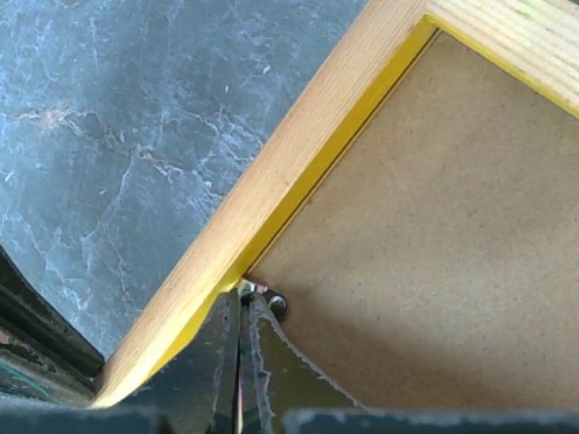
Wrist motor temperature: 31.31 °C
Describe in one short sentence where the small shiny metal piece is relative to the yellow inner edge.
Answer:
The small metal piece is right next to the yellow inner edge.
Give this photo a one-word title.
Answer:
Woodwork
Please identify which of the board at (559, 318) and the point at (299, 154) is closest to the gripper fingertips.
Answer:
The point at (299, 154)
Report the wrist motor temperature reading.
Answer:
31.31 °C
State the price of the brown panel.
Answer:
Can't tell from the photo.
